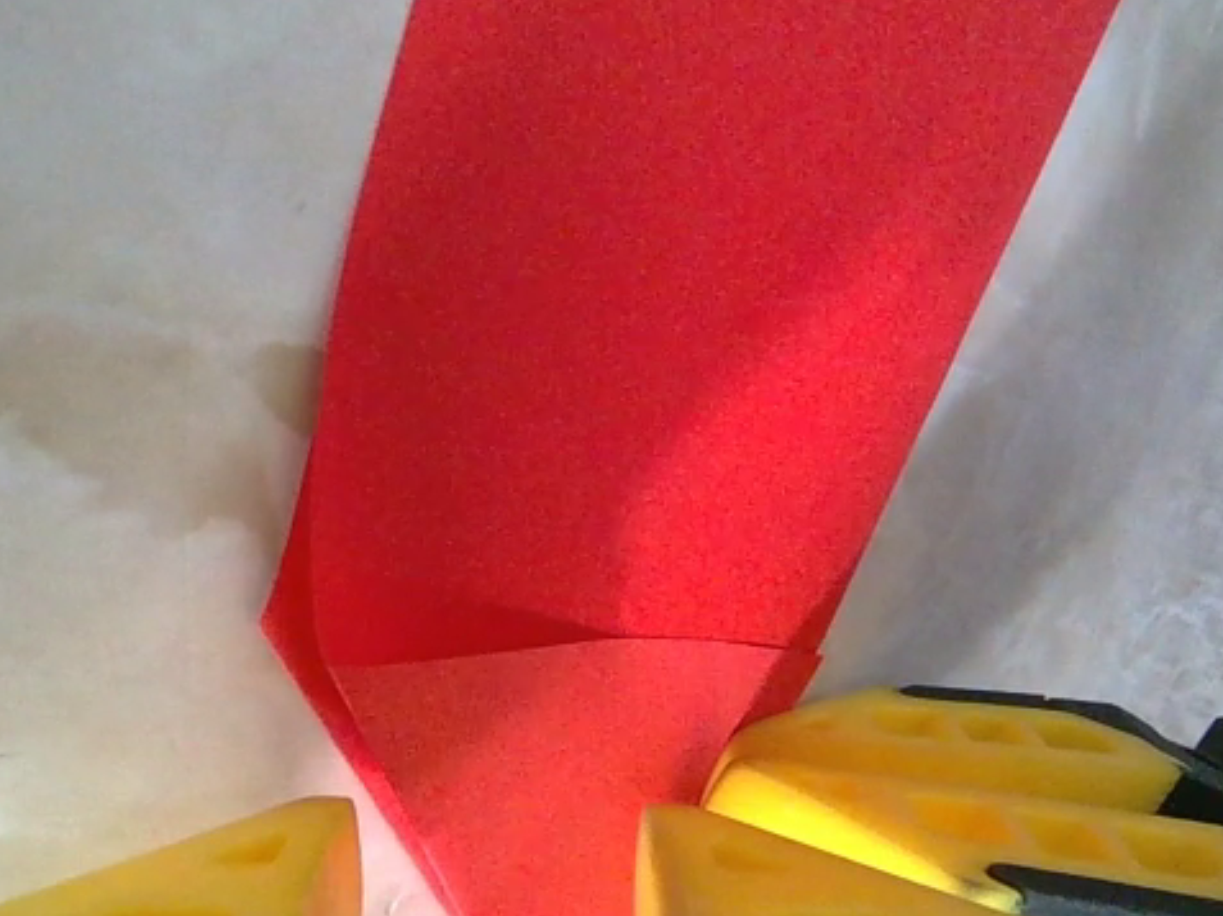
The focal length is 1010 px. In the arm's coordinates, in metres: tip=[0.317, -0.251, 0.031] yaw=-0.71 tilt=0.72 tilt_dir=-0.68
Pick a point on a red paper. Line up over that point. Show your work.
Red paper: pixel (721, 116)
Going straight down, the gripper lands at: (399, 766)
Error right in the image ≈ 0.042 m
Error up in the image ≈ 0.061 m
Image right, in the arm's axes = (cos(yaw), sin(yaw)) = (cos(-0.71), sin(-0.71)) = (0.758, -0.652)
Image up, in the arm's axes = (-sin(yaw), cos(yaw)) = (0.652, 0.758)
Move = error right · image right + error up · image up = 0.042 · (0.758, -0.652) + 0.061 · (0.652, 0.758) = (0.072, 0.019) m
Target = tip + move = (0.317, -0.251) + (0.072, 0.019) = (0.389, -0.232) m
Distance to move = √(0.072² + 0.019²) = 0.074 m
Lined up before the move (within 0.02 m)? 0.074 ≥ 0.02, so no
